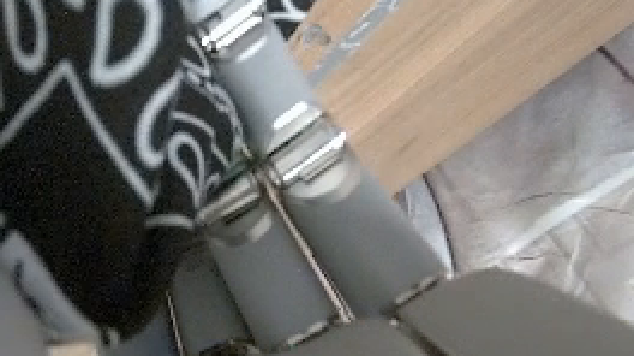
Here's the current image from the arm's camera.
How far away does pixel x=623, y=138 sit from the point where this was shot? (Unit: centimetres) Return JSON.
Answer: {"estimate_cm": 50.3}
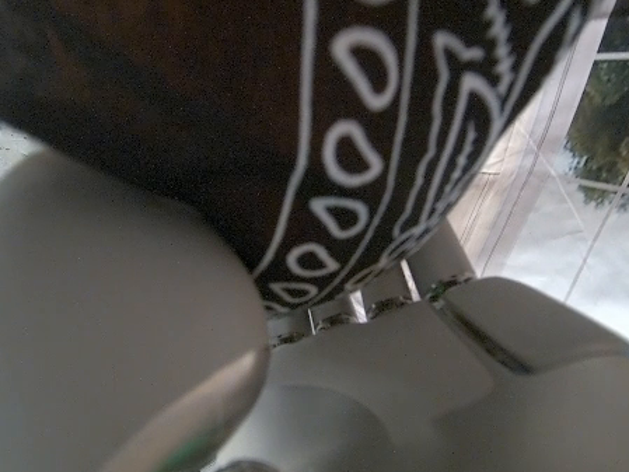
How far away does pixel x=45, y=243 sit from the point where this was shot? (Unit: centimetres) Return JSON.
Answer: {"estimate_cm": 4.6}
